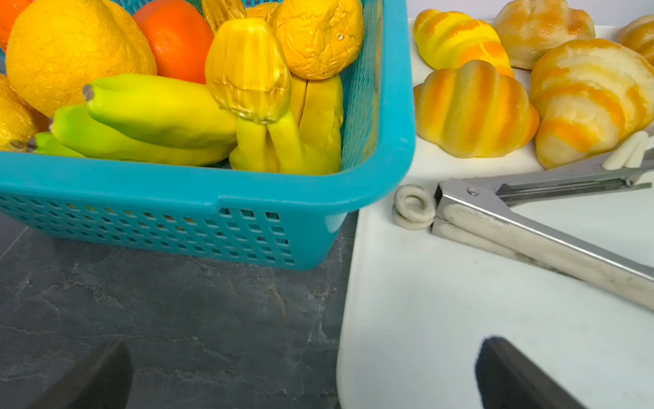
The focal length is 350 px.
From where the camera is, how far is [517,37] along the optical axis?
316mm

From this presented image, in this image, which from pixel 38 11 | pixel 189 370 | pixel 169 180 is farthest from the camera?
pixel 189 370

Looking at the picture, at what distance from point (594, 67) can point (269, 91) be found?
24.2cm

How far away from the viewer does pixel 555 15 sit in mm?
304

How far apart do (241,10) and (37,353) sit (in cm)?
23.8

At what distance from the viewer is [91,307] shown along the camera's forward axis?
202 millimetres

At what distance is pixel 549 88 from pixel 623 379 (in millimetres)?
181

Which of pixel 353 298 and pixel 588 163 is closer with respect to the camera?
pixel 353 298

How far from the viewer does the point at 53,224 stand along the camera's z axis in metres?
0.199

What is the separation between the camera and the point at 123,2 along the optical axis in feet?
0.967

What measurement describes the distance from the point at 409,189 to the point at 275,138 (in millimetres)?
84

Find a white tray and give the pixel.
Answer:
(414,341)

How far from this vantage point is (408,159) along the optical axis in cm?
12.2

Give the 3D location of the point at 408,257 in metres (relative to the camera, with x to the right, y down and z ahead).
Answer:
(0.045, 0.027, 0.212)

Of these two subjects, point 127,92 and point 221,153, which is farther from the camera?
point 221,153

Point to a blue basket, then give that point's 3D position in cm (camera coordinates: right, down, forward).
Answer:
(112, 181), at (-7.5, -0.7, 11.8)

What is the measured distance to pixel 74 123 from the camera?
0.462 ft

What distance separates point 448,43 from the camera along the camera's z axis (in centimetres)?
31.4

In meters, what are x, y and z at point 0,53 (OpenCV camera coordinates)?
(-0.205, -0.088, 0.198)
